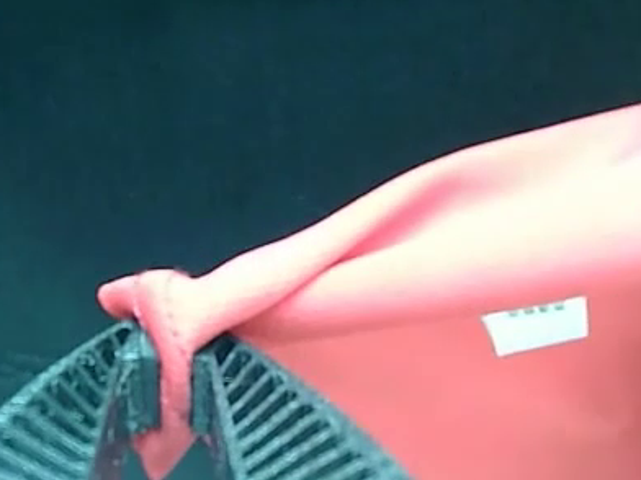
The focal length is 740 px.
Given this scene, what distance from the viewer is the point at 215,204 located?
292mm

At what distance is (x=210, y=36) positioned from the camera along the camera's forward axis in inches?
11.84

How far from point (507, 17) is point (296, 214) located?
10.9 cm

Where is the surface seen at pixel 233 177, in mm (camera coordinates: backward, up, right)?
(-293, 25, -35)

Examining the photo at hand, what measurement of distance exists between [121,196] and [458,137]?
134mm

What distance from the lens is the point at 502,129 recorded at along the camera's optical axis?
28.7 cm

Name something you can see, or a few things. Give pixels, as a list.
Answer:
- red shirt (514, 345)

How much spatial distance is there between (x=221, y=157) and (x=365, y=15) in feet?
0.26

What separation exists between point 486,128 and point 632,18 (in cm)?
6.5

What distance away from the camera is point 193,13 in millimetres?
303

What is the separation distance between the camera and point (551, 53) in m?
0.29

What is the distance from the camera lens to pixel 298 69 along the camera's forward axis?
29.6cm

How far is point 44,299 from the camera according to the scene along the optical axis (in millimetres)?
291

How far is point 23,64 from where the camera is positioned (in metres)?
0.31

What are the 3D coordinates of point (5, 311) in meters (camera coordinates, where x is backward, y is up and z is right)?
(-0.291, -0.029, -0.128)
